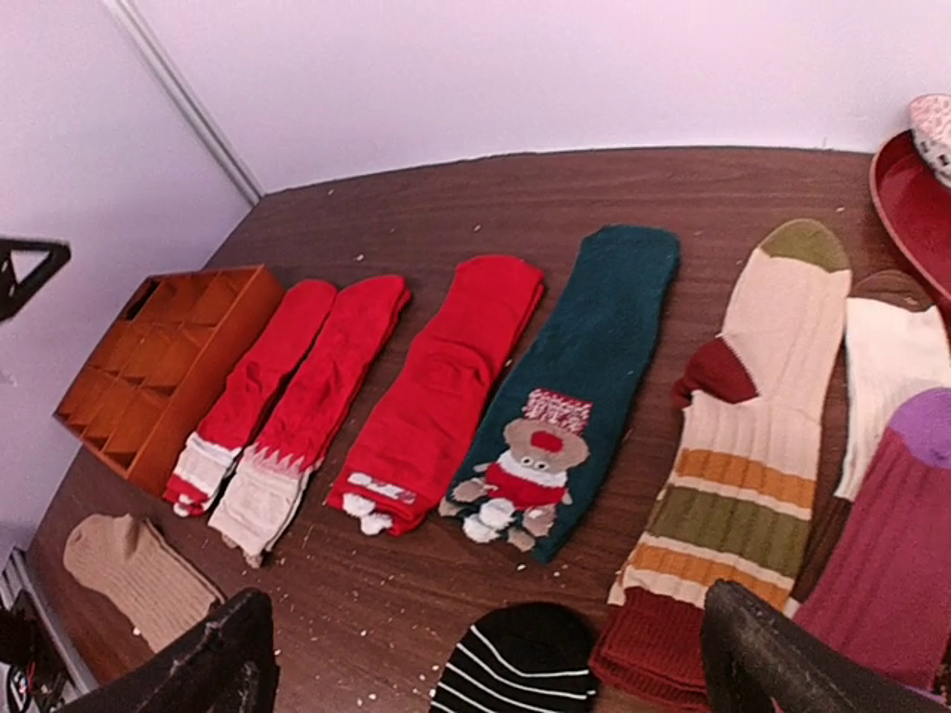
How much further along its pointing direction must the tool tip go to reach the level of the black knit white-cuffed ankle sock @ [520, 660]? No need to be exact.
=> 9 cm.
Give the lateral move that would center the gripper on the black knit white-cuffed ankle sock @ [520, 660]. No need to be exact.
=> Right: 2 cm.
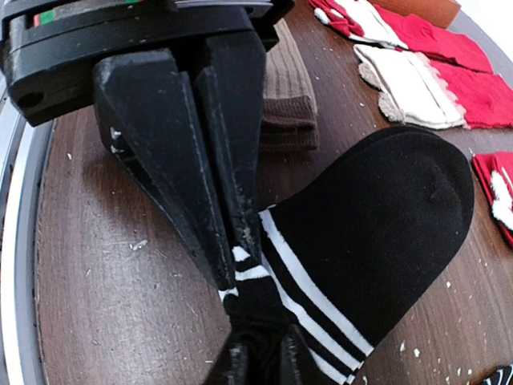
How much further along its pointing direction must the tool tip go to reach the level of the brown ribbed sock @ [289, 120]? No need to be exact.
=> 7 cm.
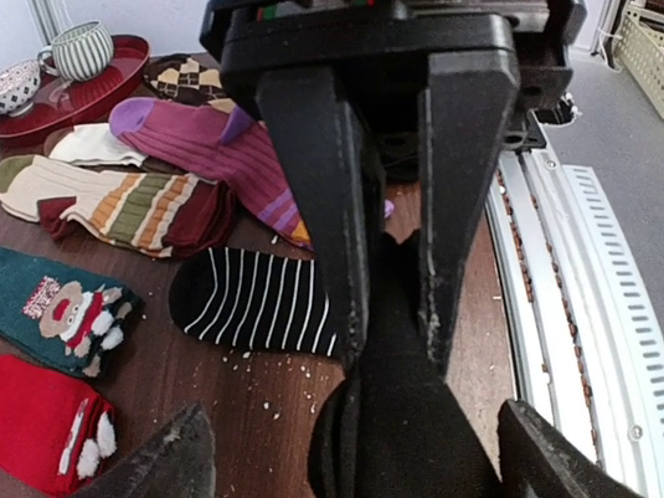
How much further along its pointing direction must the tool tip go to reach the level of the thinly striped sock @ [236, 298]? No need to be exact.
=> 18 cm.
